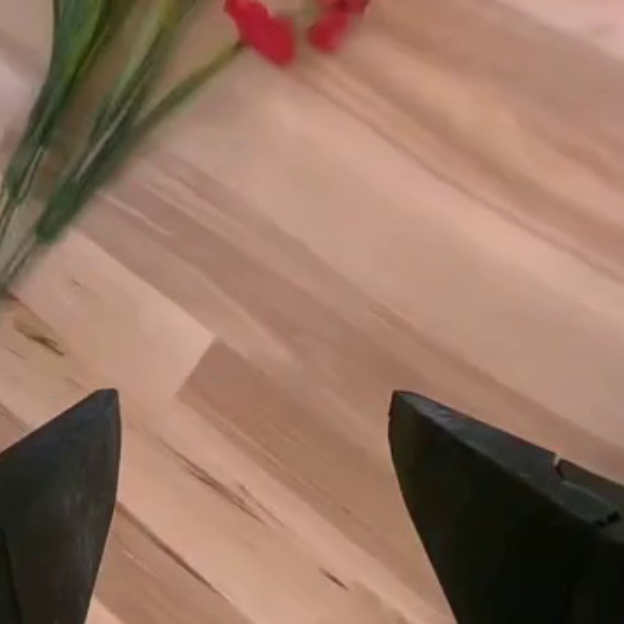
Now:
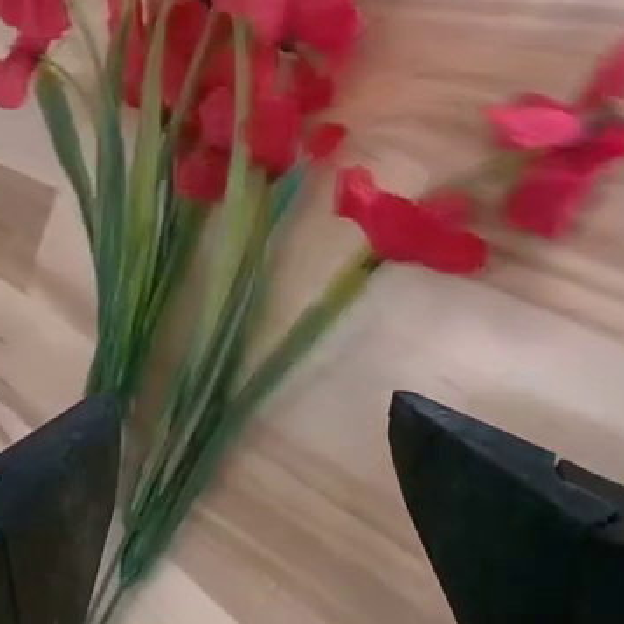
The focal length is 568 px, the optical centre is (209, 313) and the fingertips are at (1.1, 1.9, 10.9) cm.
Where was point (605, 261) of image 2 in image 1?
[347, 69]
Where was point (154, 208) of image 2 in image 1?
out of view
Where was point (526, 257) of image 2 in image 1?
[313, 61]
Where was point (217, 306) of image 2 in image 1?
[138, 60]
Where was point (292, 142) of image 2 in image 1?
out of view
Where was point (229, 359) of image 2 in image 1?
[137, 98]
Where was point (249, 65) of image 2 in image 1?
out of view
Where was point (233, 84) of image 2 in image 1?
out of view
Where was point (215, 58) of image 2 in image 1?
out of view
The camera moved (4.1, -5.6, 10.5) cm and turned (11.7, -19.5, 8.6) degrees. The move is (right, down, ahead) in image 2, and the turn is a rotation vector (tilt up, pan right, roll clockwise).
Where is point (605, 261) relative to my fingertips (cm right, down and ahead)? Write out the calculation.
Same point in image 1: (347, 69)
Lens distortion: small
With the camera's turn undone = (347, 69) rotated by (-11.7, 19.5, -8.6) degrees = (525, 140)
Parallax in y = 140 − 261 = -121 px
Pixels from centre = 140 − 313 = -173 px
Depth = (focal length × move down − pixels from centre × move ahead) / parallax = (568 × (-5.6) − (-173) × 10.5) / (-121) = (-3180.8 − (-1816.5)) / (-121) = -1364.3 / (-121) = 11.3 cm
Right of the camera = (x − centre x) × depth / focal length = (605 − 209) × 11.3 / 568 = 7.9 cm
Down from the camera = (y − centre y) × depth / focal length = (261 − 313) × 11.3 / 568 = -1.0 cm
From the fingertips = (right, down, depth) − fingertips = (7.9, -1.0, 11.3) − (1.1, 1.9, 10.9) = (6.8, -2.9, 0.4) cm
Between the fingers? no
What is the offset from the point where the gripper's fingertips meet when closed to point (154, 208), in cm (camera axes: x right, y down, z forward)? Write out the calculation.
Same point in image 1: out of view, so can't triangulate
Depth by eye ≈ 17.1 cm
Right of the camera = (x − centre x) × depth / focal length = (154 − 209) × 17.1 / 568 = -1.7 cm
Down from the camera = (y − centre y) × depth / focal length = (208 − 313) × 17.1 / 568 = -3.2 cm
From the fingertips = (right, down, depth) − fingertips = (-1.7, -3.2, 17.1) − (1.1, 1.9, 10.9) = (-2.8, -5.1, 6.2) cm
Between the fingers? no
